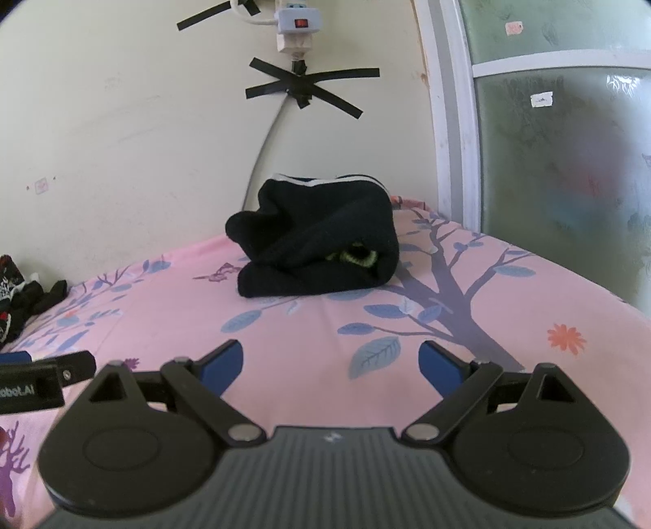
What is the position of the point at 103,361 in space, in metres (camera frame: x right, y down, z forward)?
(-0.214, 0.087, 0.211)

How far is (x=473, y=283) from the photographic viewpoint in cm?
25.7

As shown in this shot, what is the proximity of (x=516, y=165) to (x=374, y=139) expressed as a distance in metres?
0.25

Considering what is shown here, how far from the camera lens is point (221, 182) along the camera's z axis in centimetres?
45.1

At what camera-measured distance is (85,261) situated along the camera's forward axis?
413 millimetres

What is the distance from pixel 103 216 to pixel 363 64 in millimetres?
522

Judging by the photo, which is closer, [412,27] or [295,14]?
[295,14]

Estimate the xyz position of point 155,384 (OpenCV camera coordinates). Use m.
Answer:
(-0.054, 0.035, 0.075)

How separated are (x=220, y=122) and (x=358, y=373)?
42.6 cm

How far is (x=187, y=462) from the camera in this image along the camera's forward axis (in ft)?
0.14

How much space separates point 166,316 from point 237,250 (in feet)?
0.66

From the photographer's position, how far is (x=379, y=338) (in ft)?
0.68

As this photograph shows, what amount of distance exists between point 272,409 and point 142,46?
0.55 meters

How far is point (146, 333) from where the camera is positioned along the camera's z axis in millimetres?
254

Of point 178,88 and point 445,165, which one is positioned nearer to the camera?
point 178,88

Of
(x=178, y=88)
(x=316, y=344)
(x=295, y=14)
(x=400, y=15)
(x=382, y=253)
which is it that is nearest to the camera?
(x=316, y=344)

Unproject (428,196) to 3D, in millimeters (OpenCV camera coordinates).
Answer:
(185, -143, 566)

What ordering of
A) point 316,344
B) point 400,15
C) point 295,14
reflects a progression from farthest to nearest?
point 400,15 → point 295,14 → point 316,344

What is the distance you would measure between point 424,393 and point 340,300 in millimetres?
126

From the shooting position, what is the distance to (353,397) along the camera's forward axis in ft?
0.53

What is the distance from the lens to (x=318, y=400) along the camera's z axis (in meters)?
0.16

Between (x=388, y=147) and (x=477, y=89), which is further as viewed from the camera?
(x=388, y=147)

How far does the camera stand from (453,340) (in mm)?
192
